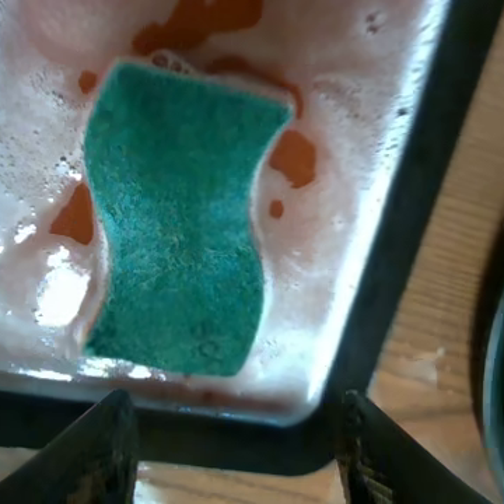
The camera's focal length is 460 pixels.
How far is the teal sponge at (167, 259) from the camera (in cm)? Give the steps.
Actual size ~ 11.6 cm
Endpoints: (152, 365), (195, 77)
Size in pixels = sqrt((195 - 152)**2 + (365 - 77)**2) = 291 px
Distance = focal length * actual size / size in pixels = 460 * 11.6 / 291 = 18.3 cm
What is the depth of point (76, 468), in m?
0.062
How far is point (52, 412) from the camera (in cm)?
19.5
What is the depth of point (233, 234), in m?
0.183
